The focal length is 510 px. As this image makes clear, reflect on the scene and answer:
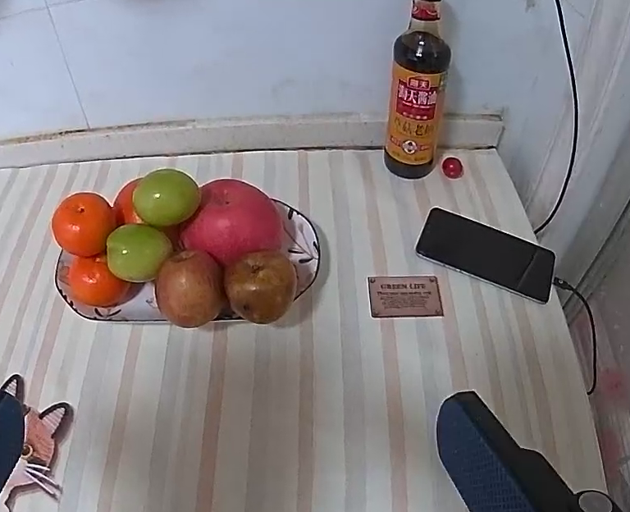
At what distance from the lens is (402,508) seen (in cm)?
38.4

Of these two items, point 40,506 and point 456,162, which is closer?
point 40,506

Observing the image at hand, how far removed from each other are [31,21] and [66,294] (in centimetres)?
32.7

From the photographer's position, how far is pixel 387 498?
39.0 cm

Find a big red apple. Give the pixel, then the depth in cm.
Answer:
(233, 221), 46.3 cm

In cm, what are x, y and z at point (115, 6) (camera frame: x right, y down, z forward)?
(-21.2, -28.0, 48.6)

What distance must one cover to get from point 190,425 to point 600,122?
1.673ft

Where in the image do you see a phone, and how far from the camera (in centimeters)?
(485,253), 54.2 centimeters

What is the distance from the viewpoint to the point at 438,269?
1.768 feet

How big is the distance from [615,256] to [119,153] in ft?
2.170

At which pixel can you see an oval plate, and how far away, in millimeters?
(308, 231), 532 millimeters

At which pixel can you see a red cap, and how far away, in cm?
(452, 167), 61.7 cm

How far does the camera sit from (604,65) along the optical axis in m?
0.435

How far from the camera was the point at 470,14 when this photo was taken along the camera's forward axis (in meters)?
0.523

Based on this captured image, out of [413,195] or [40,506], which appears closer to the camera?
[40,506]

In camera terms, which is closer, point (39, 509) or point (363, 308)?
point (39, 509)

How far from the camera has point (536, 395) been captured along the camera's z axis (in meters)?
0.447

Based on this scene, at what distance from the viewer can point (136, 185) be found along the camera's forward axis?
452 millimetres

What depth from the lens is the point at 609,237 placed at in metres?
0.554

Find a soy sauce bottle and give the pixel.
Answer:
(415,92)

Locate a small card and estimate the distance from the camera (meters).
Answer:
(405, 297), 0.517 meters

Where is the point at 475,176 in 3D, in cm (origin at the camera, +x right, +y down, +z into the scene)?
(20.9, -10.0, 63.0)

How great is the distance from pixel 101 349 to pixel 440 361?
0.331 m
